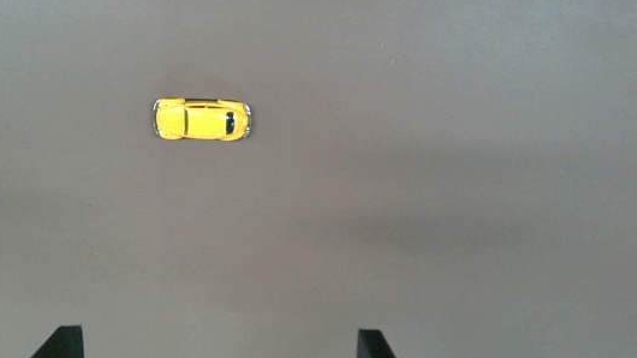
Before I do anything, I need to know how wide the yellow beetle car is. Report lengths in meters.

0.045

